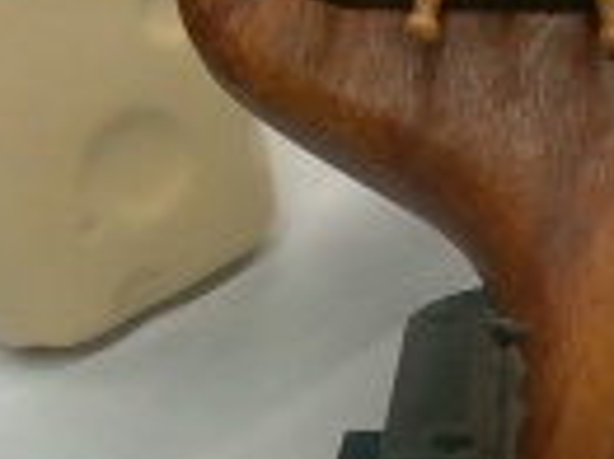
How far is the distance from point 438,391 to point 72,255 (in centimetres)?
17.8

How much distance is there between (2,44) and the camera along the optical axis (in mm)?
212

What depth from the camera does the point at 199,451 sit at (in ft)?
0.78

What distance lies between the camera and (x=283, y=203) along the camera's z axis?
304mm

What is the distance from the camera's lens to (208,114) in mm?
248

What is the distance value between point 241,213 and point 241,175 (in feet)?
0.04

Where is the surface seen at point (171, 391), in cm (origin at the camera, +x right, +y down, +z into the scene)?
(-3.2, 3.9, 25.2)

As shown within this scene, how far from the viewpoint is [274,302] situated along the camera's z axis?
272 millimetres

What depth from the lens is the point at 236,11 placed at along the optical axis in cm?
8.4

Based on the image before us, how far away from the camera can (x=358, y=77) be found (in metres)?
0.08

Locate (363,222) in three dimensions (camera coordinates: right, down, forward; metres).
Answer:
(0.017, -0.002, 0.291)

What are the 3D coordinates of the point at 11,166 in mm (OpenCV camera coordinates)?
(-59, -12, 225)

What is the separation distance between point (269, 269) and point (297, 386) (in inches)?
1.76

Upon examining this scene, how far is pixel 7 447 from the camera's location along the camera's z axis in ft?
0.81

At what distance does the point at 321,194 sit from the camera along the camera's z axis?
0.999 feet

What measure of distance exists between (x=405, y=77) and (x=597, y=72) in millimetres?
15
